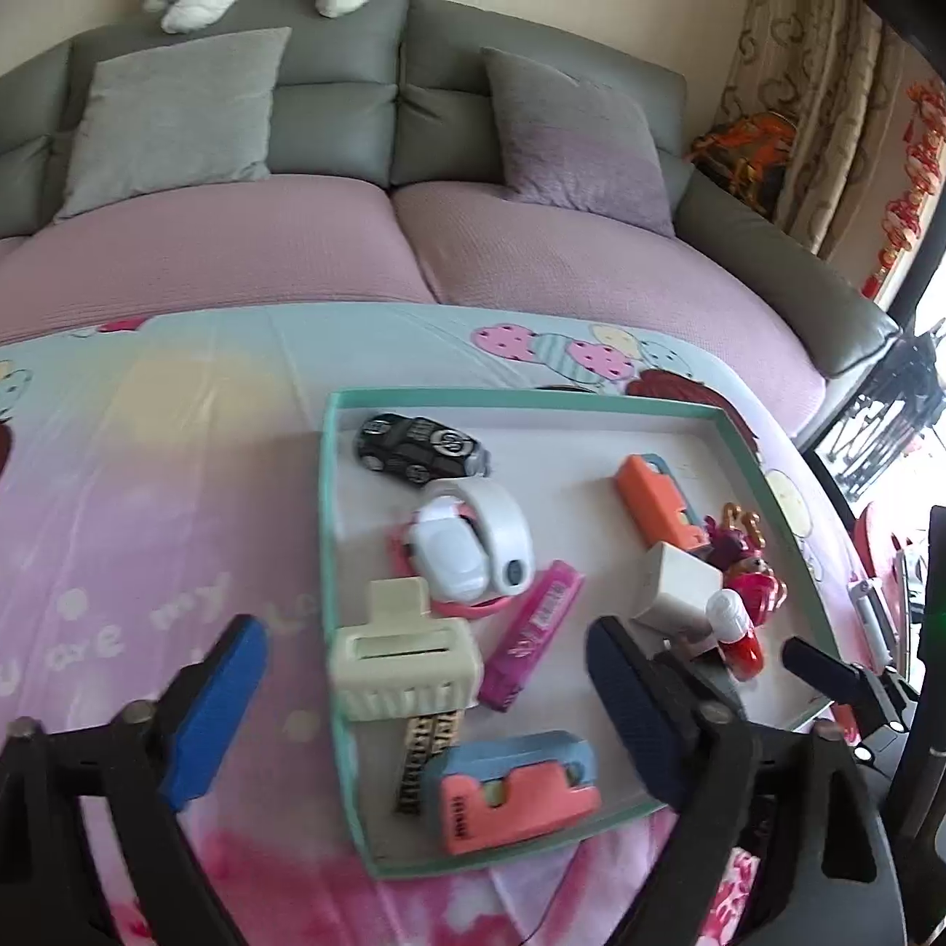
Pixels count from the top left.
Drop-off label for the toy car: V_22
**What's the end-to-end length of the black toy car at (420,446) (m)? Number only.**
0.071

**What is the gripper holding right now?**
The gripper isn't holding anything.

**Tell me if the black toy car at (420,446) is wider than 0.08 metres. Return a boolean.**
false

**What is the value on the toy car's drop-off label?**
V_22

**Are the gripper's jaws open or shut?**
Open

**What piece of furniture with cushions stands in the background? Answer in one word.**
Sofa

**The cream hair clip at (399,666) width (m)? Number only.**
0.054

